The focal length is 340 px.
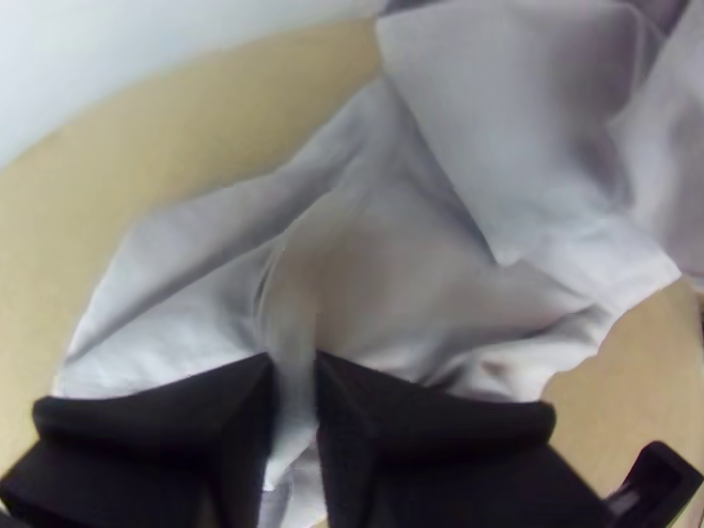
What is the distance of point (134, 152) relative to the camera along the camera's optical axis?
0.189 metres

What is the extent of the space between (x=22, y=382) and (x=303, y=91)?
0.288 m

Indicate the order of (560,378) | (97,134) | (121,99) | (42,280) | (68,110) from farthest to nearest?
1. (68,110)
2. (121,99)
3. (97,134)
4. (560,378)
5. (42,280)

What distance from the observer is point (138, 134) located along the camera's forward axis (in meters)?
0.200

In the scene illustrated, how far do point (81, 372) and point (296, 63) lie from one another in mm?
316

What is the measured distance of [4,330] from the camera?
0.105m

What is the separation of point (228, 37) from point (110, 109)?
0.264m

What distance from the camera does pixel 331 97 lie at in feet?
0.851

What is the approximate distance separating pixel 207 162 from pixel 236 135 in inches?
1.32

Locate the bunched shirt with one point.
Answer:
(422, 255)

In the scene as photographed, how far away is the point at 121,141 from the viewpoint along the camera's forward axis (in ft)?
0.633

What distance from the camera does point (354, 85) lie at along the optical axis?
0.914 ft

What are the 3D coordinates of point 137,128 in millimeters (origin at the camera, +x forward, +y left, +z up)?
(203, 158, 106)

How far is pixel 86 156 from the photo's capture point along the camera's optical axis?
18.0cm

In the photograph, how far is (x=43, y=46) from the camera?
0.184m

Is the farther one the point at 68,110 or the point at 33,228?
the point at 68,110

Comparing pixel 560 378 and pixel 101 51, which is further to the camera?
pixel 101 51

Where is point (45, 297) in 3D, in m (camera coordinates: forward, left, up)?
(0.123, 0.160, -0.018)
